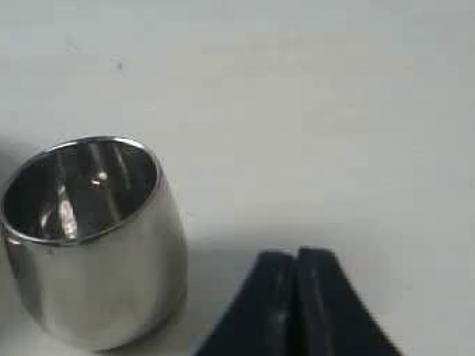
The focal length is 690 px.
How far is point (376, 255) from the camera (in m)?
0.346
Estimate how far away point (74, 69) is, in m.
0.512
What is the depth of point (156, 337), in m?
0.314
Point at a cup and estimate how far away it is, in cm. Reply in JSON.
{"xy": [128, 241], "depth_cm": 27.5}
